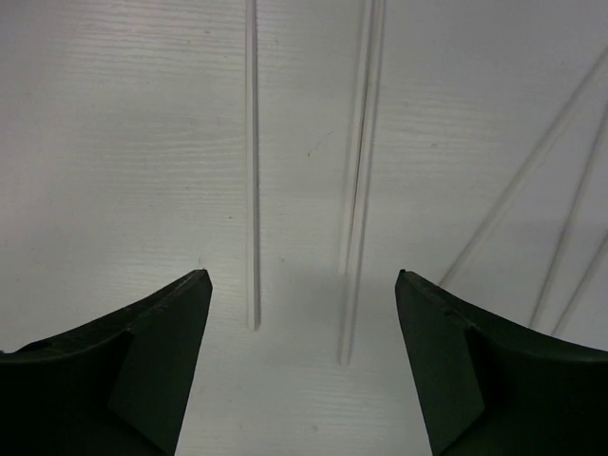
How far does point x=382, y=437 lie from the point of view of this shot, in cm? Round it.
27
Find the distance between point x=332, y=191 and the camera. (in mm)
233
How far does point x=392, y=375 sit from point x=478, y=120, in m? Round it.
0.18
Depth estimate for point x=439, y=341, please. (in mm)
100
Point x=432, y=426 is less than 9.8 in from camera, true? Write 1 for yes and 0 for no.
1
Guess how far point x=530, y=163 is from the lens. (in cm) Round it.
22
